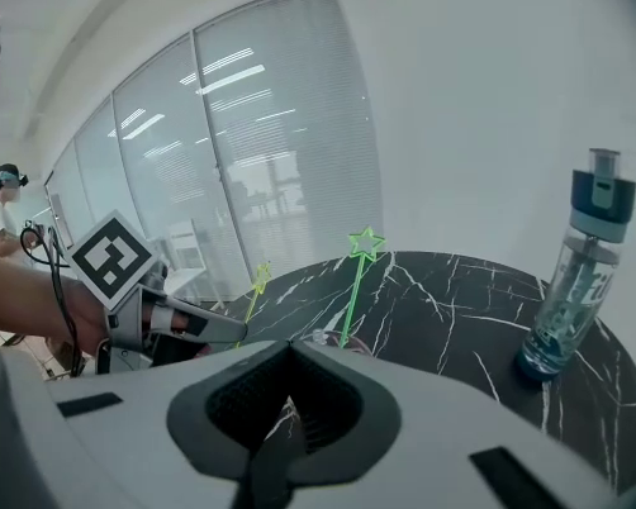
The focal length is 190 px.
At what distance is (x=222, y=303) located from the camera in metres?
1.643

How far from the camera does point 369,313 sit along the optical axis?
1.122ft

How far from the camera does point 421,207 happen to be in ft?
3.814

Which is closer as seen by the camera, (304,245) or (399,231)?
(399,231)

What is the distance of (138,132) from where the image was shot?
109.3 centimetres

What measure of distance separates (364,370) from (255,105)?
1.491 metres

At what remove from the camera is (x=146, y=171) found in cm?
124.5

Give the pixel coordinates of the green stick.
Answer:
(356, 286)

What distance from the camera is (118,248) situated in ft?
0.358

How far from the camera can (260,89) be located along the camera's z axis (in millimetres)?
988

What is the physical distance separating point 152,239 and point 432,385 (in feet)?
7.359

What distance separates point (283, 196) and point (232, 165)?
1.474ft

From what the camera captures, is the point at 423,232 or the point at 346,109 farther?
the point at 423,232

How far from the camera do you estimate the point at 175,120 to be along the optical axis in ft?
3.511

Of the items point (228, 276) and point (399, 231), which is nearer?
point (399, 231)

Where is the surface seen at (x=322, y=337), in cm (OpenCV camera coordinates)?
(0.6, 9.4, 20.9)

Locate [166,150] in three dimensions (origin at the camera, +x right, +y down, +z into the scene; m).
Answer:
(-1.240, -0.877, 1.166)

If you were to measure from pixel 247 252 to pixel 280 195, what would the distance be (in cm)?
55.2
